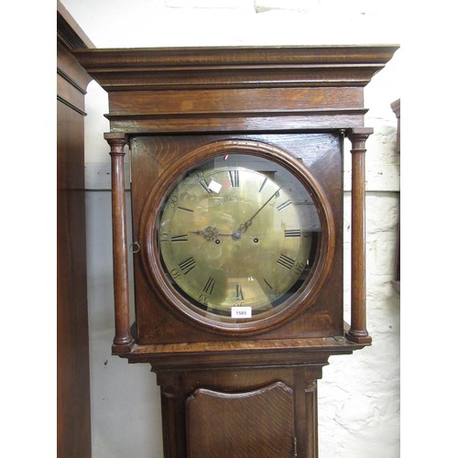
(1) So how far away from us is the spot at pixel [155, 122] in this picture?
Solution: about 83.9 centimeters
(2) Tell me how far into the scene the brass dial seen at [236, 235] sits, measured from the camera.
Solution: about 86.3 centimeters
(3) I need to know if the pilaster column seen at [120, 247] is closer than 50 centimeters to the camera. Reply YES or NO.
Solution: NO
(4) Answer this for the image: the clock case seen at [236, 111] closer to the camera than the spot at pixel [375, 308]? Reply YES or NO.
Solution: YES
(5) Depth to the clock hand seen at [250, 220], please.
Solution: about 86.3 centimeters
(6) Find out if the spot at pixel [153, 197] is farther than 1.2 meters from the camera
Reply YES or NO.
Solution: NO
